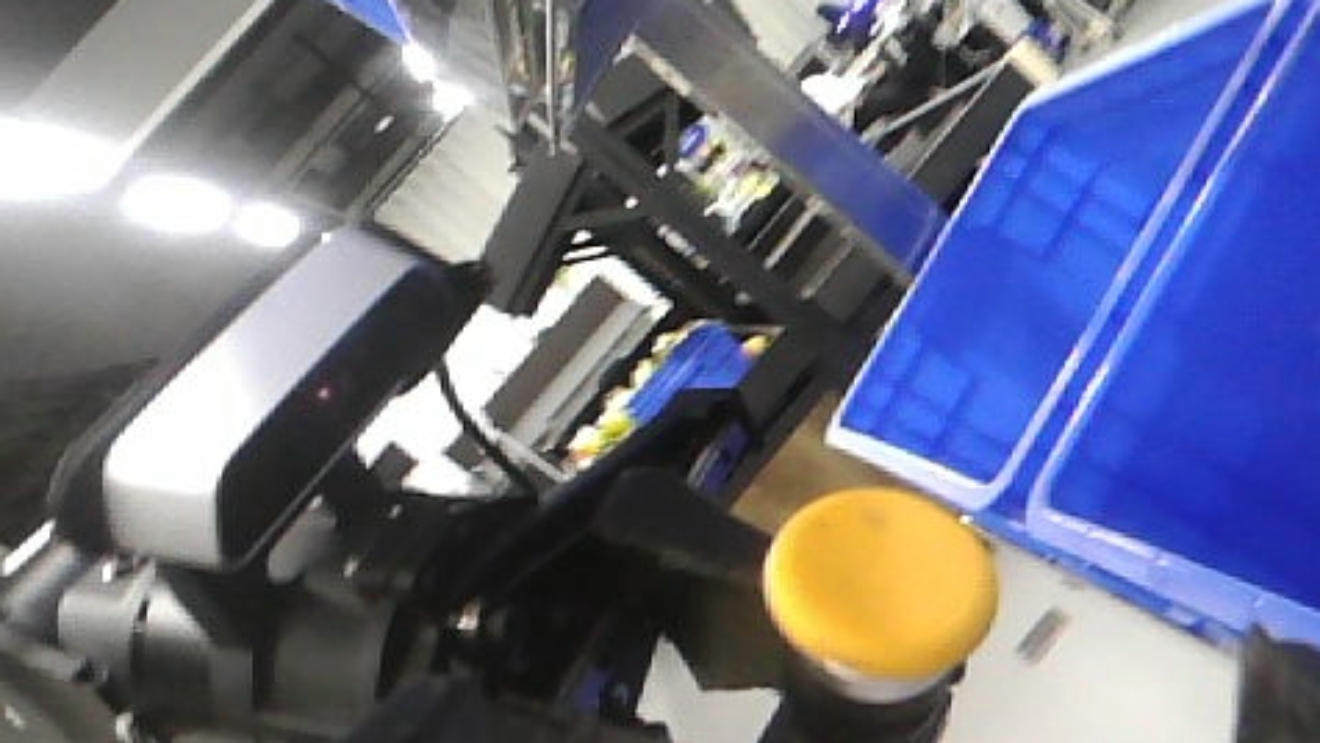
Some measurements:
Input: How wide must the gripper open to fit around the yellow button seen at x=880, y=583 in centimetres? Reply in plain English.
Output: About 3.9 cm.
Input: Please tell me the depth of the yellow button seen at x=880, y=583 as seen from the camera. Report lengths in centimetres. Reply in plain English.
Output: That's 22.3 cm.
